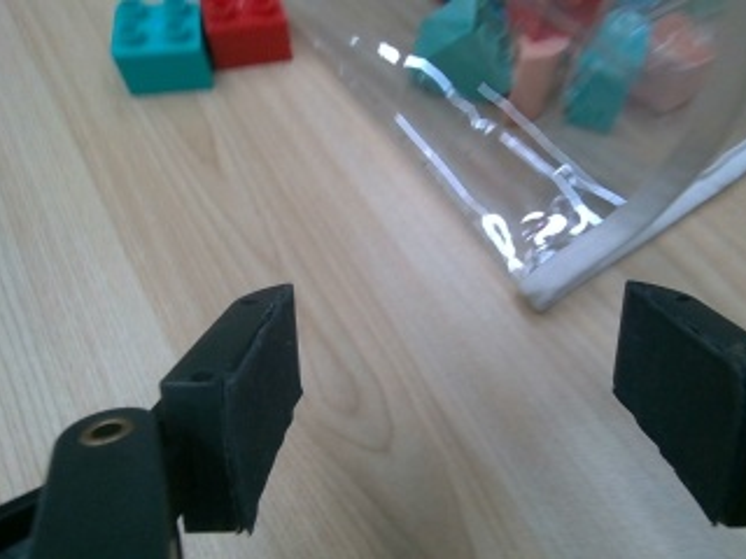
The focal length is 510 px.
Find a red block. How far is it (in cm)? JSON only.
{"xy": [248, 36], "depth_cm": 20.1}
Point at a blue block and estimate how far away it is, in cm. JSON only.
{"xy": [159, 52], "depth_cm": 18.5}
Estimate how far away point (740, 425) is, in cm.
6.8
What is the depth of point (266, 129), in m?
0.194
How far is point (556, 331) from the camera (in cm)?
15.8
